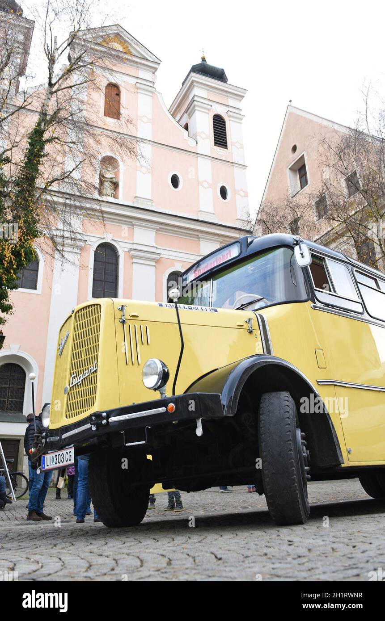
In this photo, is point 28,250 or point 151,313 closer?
point 151,313

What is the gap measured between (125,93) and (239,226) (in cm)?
872

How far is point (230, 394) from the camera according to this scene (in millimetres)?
3926

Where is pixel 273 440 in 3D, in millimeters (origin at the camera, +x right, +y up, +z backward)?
(642, -1029, -4023)

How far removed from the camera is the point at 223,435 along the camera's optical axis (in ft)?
15.4

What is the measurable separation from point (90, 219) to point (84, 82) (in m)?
4.40

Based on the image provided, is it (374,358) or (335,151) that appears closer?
(374,358)

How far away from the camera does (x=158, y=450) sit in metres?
4.93

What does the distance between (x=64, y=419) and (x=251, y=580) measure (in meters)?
2.84

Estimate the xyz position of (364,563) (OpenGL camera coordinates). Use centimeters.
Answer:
(81, -119, -240)

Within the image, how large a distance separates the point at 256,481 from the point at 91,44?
15.4 metres

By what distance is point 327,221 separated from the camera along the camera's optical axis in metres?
18.8

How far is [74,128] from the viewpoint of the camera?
1492cm

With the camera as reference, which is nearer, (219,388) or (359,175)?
(219,388)

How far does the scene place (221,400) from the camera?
387cm

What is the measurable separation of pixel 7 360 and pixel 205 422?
1640cm

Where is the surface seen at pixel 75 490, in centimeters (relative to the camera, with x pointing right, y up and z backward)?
(-247, -380, -1077)

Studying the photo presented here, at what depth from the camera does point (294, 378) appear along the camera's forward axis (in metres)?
4.67

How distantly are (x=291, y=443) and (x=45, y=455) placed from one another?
7.18ft

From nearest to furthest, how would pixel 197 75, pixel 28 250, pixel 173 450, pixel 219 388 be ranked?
pixel 219 388, pixel 173 450, pixel 28 250, pixel 197 75

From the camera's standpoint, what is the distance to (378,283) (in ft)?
23.7

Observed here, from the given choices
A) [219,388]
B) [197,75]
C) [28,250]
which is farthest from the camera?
[197,75]

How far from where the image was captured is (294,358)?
502 centimetres
